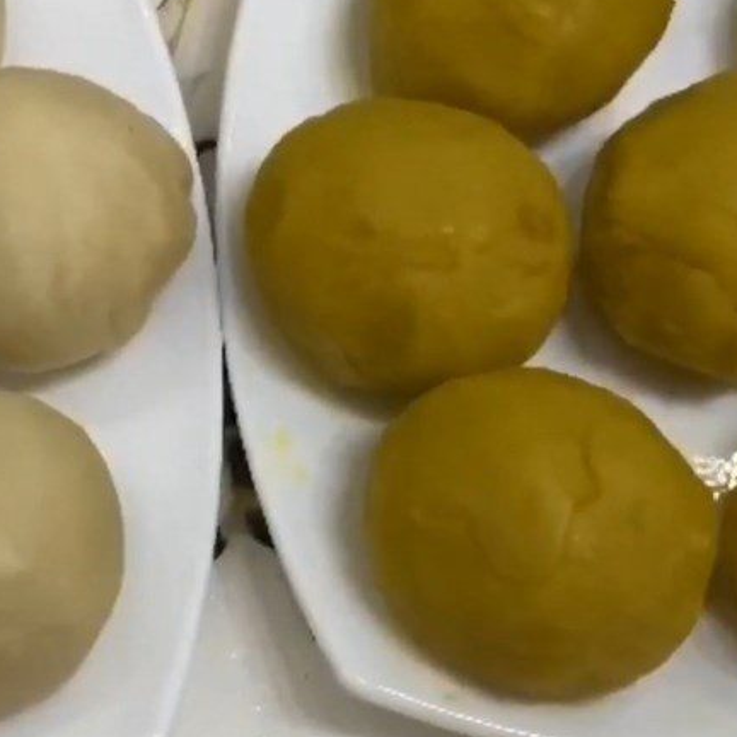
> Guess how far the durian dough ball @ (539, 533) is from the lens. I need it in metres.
0.430 metres.
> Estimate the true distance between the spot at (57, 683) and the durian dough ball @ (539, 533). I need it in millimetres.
87 millimetres.
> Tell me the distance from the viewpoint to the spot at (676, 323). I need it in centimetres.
45.8 centimetres.
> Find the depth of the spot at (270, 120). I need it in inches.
19.4 inches.
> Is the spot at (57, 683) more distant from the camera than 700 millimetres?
No.
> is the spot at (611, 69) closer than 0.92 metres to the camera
Yes.
